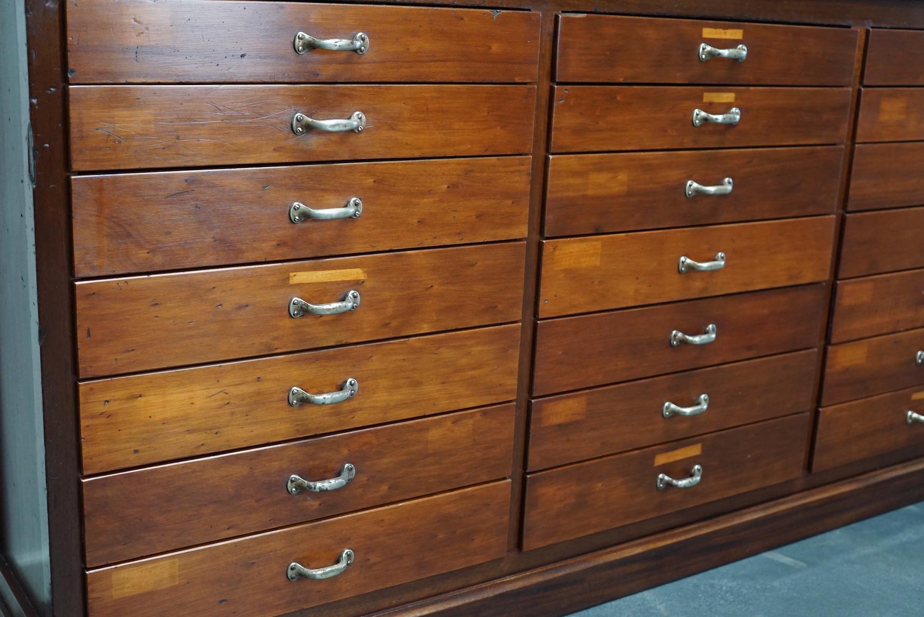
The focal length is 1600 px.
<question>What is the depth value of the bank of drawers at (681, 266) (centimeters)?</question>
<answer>Looks like 248 centimeters.</answer>
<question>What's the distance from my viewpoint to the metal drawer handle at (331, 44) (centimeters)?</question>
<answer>I'd estimate 206 centimeters.</answer>
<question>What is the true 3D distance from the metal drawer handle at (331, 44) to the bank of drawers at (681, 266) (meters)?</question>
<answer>Roughly 0.72 meters in a straight line.</answer>
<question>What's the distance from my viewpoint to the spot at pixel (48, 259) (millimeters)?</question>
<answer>I'd say 1966 millimeters.</answer>
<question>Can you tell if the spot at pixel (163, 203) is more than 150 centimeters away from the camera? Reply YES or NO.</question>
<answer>YES</answer>
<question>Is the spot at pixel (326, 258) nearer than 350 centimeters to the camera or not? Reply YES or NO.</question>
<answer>YES</answer>
